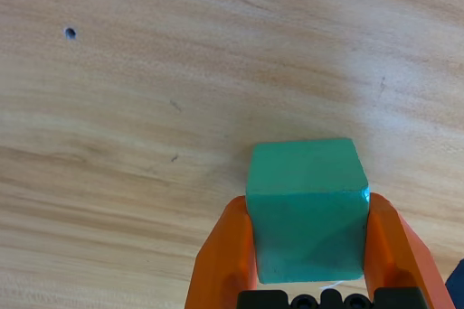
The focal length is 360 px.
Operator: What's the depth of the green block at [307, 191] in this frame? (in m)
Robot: 0.121 meters
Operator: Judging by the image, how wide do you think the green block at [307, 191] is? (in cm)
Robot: 4.2 centimeters
